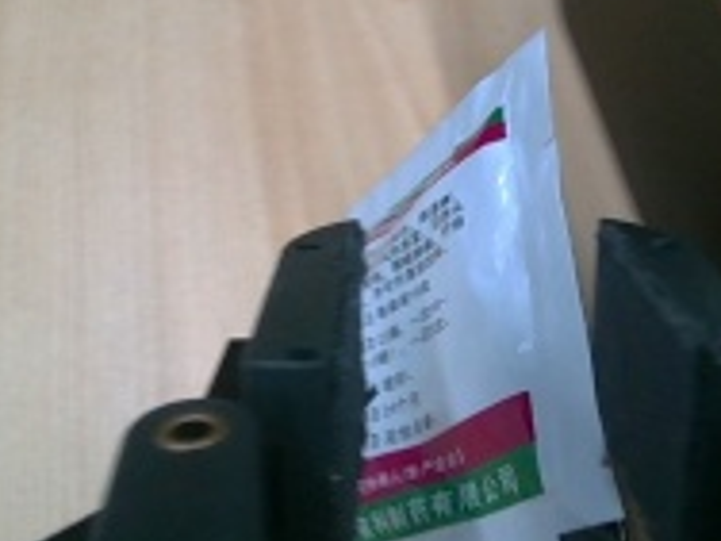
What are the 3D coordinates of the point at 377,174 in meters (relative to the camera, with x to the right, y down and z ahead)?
(0.004, -0.022, 0.192)

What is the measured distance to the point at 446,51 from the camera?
0.210 metres

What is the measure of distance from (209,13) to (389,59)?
5.0 centimetres

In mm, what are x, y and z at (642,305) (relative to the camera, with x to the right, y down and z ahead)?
(29, 3, 83)

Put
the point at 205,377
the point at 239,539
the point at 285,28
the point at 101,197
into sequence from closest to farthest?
the point at 239,539 → the point at 205,377 → the point at 101,197 → the point at 285,28

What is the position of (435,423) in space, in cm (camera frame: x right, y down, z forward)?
(1.0, 2.0, 11.0)

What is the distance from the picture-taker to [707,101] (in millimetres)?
144

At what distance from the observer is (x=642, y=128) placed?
17.4cm

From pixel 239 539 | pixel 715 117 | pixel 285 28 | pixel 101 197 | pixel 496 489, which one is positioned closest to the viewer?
pixel 239 539

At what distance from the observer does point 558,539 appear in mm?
89

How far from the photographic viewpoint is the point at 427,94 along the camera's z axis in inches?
8.02

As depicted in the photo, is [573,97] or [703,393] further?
[573,97]

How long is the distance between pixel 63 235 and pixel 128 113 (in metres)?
0.036

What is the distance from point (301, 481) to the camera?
75 millimetres

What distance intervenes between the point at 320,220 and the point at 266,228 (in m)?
0.012

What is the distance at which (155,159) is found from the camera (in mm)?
197

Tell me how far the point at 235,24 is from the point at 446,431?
0.145 m

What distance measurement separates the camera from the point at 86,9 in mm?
220

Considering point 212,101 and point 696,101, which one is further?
point 212,101

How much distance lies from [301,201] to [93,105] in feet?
0.193

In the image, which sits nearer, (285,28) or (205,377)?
(205,377)

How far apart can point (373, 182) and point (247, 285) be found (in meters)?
0.038

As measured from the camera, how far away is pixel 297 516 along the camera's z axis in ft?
0.247
